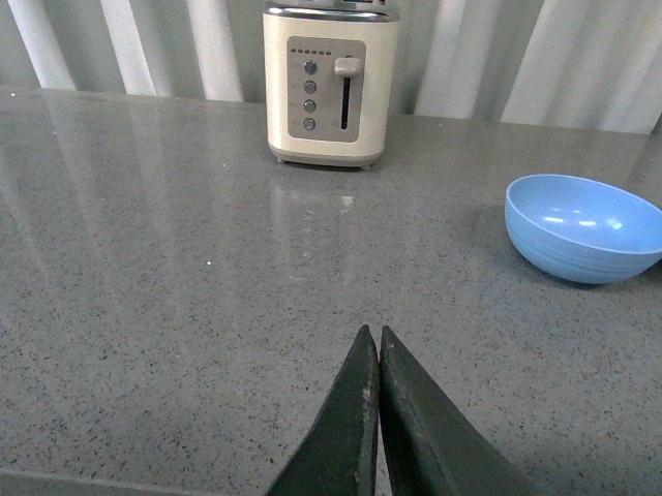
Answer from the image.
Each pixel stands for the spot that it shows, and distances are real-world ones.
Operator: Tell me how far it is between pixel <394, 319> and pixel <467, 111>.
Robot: approx. 56.9 cm
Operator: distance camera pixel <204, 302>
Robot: approx. 31.9 cm
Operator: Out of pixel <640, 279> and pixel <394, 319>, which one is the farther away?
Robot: pixel <640, 279>
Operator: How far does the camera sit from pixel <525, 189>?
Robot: approx. 40.0 cm
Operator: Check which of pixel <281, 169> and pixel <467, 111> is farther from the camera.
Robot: pixel <467, 111>
